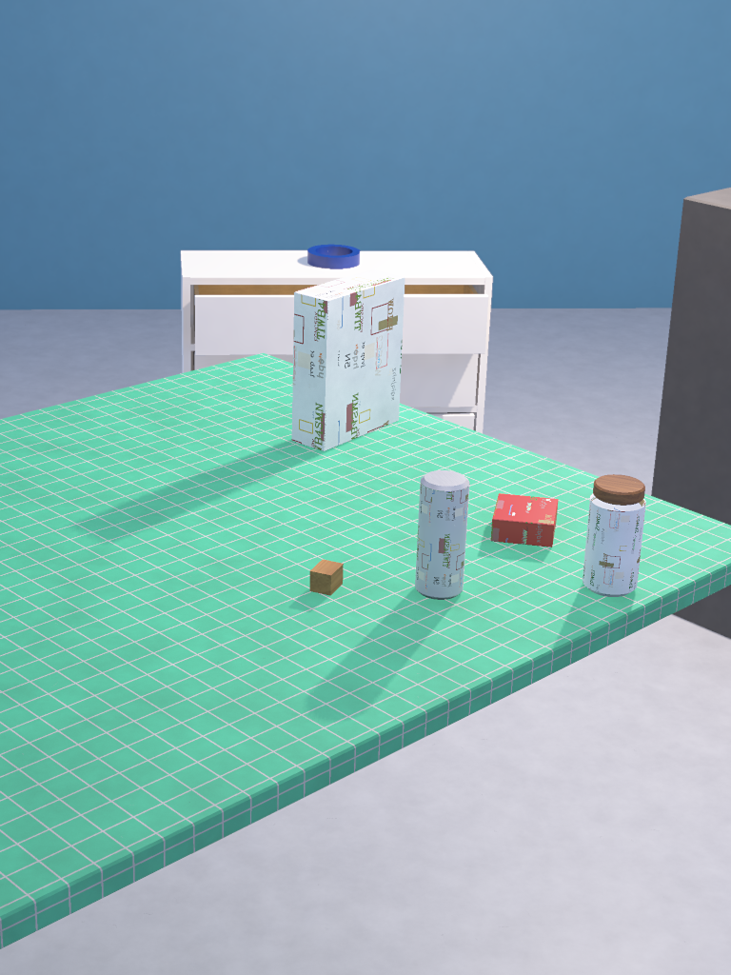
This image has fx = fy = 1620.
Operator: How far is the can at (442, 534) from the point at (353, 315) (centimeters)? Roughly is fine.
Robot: About 50cm apart.
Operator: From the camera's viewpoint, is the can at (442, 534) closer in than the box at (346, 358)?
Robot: Yes
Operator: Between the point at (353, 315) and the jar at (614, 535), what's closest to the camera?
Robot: Closer: the jar at (614, 535)
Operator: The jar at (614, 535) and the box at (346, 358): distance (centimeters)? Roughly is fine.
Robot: Around 54cm.
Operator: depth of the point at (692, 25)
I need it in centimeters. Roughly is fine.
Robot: The depth is 520cm.
